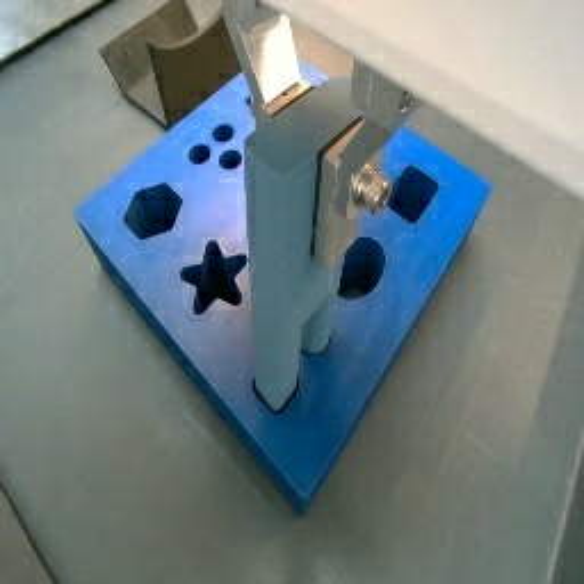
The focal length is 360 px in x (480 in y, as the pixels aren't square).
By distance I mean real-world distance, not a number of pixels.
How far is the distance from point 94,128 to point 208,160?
0.18 m

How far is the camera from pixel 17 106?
395 millimetres

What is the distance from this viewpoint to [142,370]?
26.6cm

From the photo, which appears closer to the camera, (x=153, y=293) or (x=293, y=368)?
(x=293, y=368)

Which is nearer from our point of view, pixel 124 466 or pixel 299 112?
pixel 299 112

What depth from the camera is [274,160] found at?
11.0cm

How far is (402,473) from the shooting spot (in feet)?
0.78

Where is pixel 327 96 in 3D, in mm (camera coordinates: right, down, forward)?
(15, -52, 126)

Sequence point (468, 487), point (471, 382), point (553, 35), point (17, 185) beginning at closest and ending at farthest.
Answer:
point (553, 35) < point (468, 487) < point (471, 382) < point (17, 185)

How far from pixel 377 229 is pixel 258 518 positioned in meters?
0.17

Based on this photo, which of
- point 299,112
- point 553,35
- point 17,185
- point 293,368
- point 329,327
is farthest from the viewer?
point 17,185

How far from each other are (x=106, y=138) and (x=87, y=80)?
0.285 ft

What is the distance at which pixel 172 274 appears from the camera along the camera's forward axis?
0.24 m

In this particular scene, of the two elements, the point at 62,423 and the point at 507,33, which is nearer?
the point at 507,33

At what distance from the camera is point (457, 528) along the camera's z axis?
0.732ft

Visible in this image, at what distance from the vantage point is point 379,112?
9.8 centimetres

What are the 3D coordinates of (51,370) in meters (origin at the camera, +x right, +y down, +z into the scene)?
(-0.176, 0.043, 0.266)

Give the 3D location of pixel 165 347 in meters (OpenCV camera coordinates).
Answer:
(-0.092, 0.031, 0.274)

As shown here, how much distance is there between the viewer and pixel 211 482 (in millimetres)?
234

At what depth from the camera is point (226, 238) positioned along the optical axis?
10.04 inches

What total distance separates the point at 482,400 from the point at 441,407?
0.03 metres

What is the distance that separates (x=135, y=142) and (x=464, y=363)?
0.35 metres

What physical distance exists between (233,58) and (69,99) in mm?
190
